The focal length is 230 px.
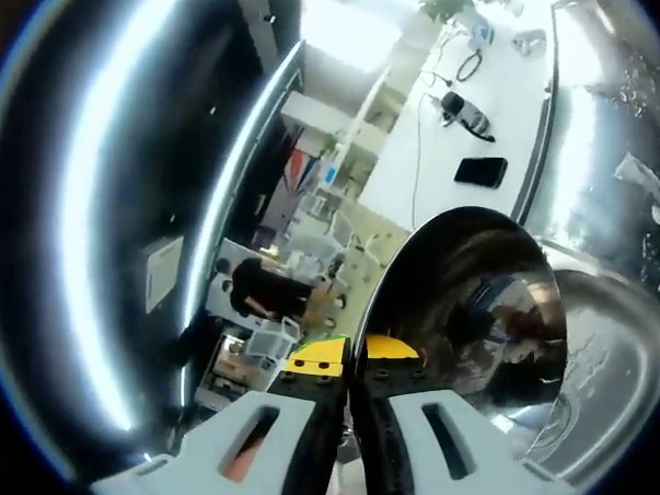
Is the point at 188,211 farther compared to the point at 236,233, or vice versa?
the point at 236,233

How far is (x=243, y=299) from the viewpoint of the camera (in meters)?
2.73

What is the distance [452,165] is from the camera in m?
0.57

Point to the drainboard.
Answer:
(639, 192)

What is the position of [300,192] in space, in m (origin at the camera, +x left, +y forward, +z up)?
(0.725, 5.512, 1.339)

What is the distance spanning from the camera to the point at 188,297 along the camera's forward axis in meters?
3.74

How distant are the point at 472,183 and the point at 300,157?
17.743 ft

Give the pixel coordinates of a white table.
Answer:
(442, 147)

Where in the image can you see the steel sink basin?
(595,366)

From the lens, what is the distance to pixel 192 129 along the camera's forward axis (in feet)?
7.31

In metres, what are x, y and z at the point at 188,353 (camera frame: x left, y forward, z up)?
(2.929, 3.789, -2.216)

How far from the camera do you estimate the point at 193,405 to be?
341.3cm

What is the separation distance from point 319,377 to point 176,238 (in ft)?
11.49

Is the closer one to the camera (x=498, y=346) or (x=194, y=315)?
(x=498, y=346)

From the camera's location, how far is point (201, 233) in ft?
12.13

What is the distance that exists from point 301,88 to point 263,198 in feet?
10.39

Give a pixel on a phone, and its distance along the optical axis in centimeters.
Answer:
[482, 171], 43.2 centimeters

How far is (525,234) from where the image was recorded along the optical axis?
5.58 inches

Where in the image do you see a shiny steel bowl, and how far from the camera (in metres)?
[481,306], 0.171 metres

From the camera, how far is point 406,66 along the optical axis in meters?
2.90

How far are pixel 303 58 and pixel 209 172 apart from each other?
10.988 ft

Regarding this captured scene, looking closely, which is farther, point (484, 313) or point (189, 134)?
point (189, 134)
